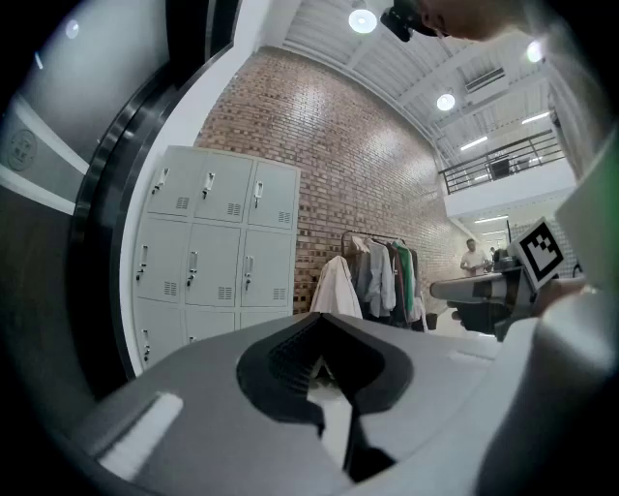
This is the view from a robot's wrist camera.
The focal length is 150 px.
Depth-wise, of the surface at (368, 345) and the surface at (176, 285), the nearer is the surface at (368, 345).
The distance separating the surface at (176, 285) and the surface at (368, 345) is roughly 33.5 inches.
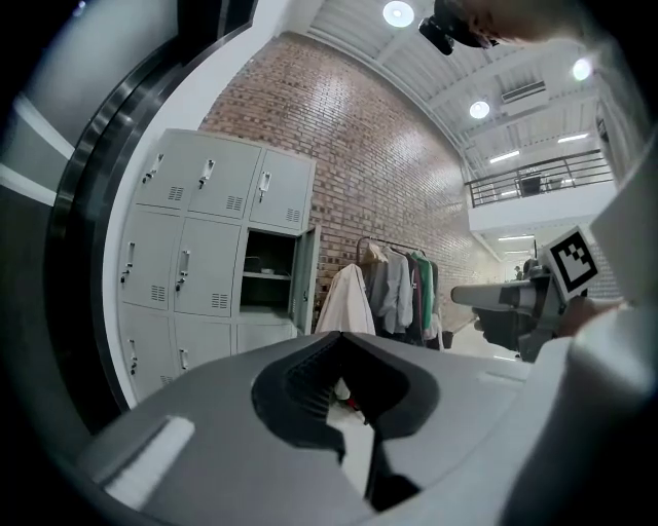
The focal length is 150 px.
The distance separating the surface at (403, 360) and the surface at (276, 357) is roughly 2.4 inches.
